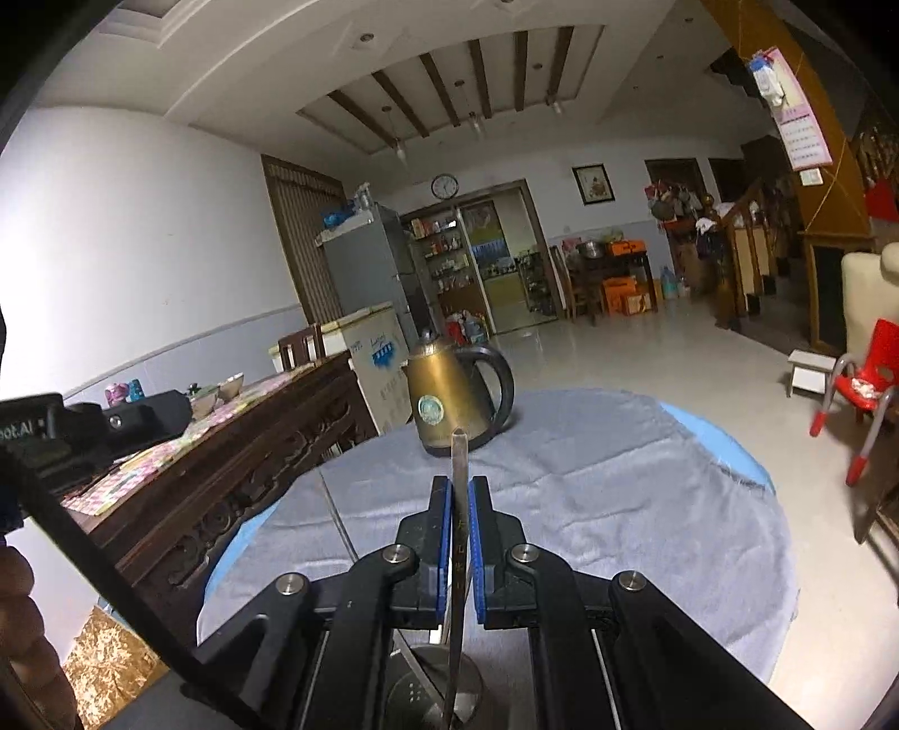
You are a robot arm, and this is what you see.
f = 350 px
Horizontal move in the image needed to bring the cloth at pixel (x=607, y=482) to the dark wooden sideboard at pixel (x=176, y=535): left.
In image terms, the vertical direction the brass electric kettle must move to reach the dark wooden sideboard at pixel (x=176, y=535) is down.
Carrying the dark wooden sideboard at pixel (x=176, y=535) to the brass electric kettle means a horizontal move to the right in the frame.
